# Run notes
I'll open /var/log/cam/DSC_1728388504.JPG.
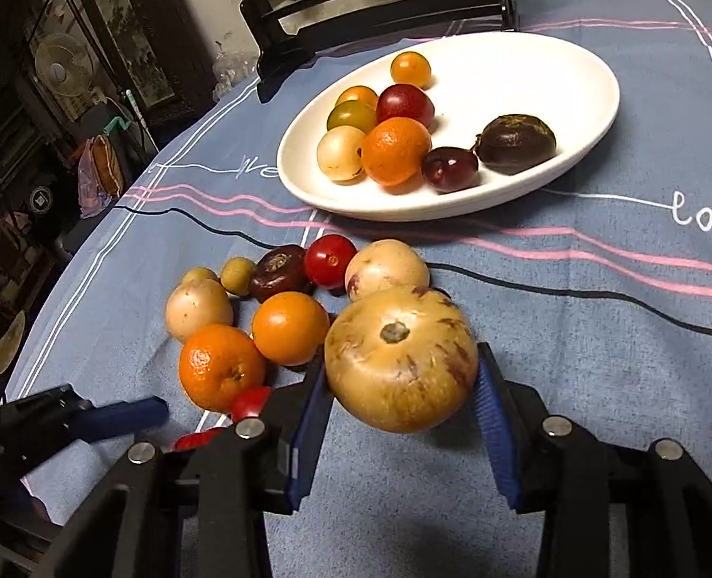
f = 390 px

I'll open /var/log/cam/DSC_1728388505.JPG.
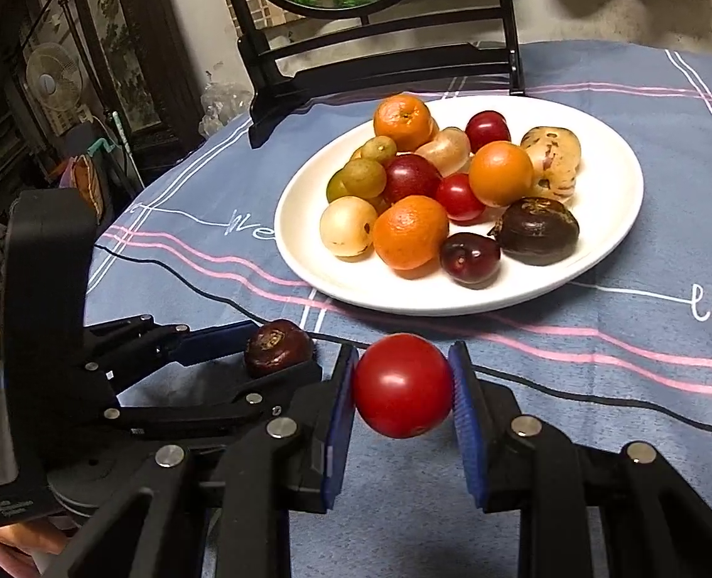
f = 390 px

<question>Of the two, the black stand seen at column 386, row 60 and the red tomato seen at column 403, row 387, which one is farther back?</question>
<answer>I'd go with the black stand.</answer>
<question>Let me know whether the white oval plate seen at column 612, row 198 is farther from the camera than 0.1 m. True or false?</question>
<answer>True</answer>
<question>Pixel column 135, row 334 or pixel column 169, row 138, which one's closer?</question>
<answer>The closer one is pixel column 135, row 334.</answer>
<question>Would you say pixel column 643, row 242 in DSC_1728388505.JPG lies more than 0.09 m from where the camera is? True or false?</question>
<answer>True</answer>
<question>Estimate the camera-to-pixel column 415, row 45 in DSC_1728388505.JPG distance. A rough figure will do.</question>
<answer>It's roughly 0.94 m from the lens.</answer>
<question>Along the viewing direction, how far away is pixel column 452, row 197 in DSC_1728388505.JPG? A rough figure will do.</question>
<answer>Estimated at 0.23 m.</answer>
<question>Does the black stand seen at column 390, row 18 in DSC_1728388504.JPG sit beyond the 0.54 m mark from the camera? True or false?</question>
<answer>False</answer>
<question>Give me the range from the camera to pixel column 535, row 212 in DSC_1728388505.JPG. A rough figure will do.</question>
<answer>0.19 m or so.</answer>
